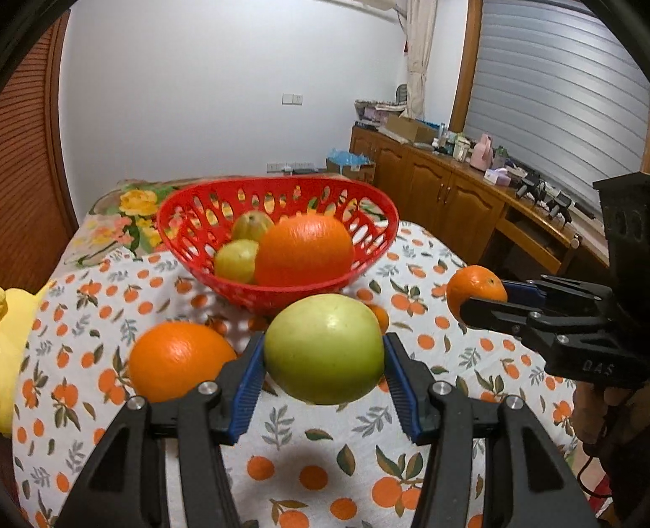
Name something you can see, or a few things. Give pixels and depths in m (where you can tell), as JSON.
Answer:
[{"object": "grey roller shutter", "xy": [552, 102]}, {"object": "light switch", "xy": [289, 98], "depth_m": 1.762}, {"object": "plain white wall", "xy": [204, 97], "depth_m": 1.484}, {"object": "wooden sideboard", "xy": [447, 198], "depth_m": 1.374}, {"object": "pale curtain", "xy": [417, 55]}, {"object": "table", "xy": [468, 357], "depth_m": 0.242}]

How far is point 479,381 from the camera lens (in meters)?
0.217

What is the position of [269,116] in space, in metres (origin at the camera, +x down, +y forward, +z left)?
(-1.190, 1.803, 0.449)

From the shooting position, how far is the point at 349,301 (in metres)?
0.111

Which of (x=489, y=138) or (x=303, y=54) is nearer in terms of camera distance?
(x=489, y=138)

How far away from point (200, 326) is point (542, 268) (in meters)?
1.669

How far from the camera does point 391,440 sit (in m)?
0.170

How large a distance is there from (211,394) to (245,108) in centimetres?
212.4

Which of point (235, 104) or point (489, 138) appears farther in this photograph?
point (235, 104)

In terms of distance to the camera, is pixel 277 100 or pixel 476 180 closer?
pixel 476 180

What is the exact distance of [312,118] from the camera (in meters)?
1.949

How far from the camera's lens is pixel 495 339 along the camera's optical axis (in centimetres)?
26.5

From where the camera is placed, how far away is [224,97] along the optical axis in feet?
5.104

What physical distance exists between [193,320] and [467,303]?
0.253 m

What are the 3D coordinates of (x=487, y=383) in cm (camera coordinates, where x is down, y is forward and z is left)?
(12.8, 21.5, -17.6)

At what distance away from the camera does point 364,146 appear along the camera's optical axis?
6.625 ft

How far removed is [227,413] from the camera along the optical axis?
0.066 m

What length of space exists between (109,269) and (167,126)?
1.833 metres
